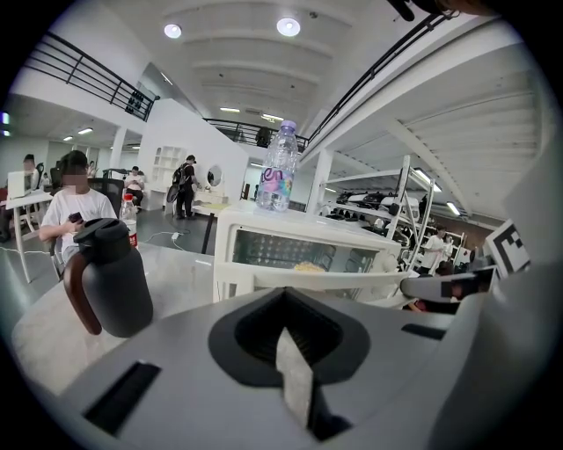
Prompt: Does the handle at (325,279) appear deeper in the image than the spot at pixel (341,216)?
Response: no

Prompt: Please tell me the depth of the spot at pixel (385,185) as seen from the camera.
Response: about 1.45 m

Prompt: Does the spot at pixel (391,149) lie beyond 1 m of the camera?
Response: yes

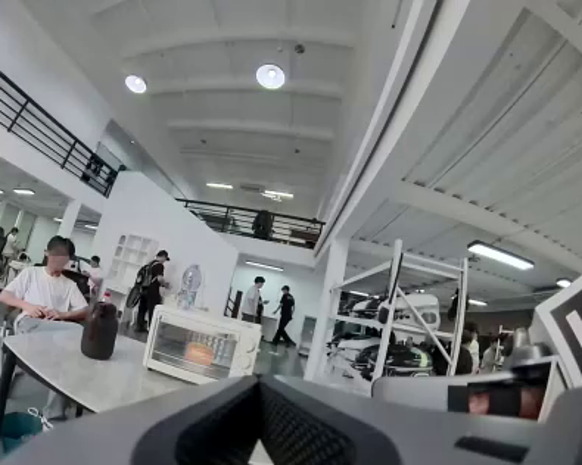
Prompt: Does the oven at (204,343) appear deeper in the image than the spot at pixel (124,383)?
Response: yes

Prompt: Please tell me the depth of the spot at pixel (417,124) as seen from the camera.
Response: about 1.39 m

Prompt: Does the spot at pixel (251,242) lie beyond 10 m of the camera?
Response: no

